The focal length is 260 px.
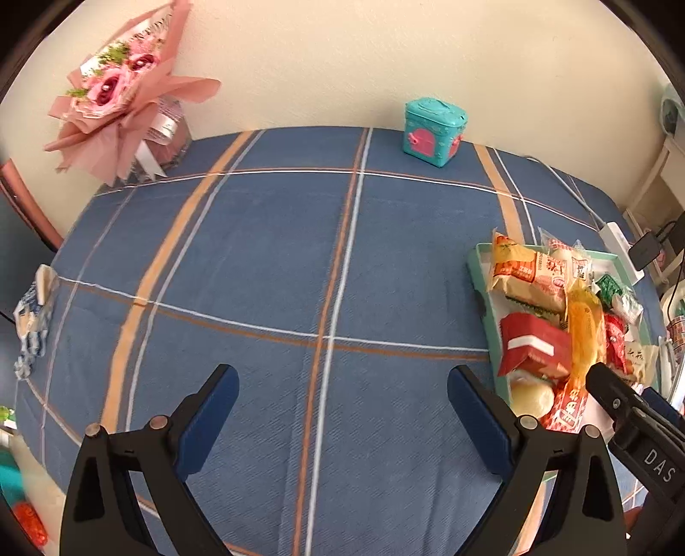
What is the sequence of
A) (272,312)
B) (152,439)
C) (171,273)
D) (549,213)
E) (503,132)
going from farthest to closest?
(503,132)
(549,213)
(171,273)
(272,312)
(152,439)

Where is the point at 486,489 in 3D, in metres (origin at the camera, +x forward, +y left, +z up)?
(0.151, -0.124, -0.166)

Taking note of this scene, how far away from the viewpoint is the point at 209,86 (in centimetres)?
26.9

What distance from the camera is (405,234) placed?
0.28m

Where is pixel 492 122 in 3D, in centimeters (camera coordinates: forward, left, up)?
(34.3, -27.4, 31.0)

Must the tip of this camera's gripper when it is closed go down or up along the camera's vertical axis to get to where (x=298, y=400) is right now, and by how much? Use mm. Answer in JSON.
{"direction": "down", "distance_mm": 52}

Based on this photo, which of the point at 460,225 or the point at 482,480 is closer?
the point at 482,480

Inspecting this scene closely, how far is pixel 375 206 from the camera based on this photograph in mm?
296

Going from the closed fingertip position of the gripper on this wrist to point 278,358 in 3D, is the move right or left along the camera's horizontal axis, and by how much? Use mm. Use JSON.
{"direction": "left", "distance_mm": 53}

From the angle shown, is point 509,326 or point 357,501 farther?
point 509,326

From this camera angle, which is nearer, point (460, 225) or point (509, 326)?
point (509, 326)

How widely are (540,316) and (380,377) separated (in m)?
0.16

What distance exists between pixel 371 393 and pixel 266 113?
1.606ft

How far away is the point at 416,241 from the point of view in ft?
0.89

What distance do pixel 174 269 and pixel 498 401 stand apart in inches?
12.81

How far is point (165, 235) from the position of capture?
0.970 ft

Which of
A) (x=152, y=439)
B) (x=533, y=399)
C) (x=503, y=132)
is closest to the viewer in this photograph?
(x=152, y=439)

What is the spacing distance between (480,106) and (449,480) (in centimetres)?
52.8

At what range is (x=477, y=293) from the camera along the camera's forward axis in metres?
0.23

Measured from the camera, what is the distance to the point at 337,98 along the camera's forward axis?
1.193 feet

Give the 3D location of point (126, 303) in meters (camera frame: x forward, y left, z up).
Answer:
(0.247, 0.268, -0.012)

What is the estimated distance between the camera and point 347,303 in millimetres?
241

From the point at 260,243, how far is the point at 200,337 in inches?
4.69

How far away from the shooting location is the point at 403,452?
177 millimetres

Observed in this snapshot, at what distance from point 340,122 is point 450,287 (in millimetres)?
360

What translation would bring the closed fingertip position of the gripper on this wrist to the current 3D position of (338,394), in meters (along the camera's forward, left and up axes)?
(0.072, 0.002, -0.046)

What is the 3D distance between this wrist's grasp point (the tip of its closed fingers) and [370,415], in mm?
91
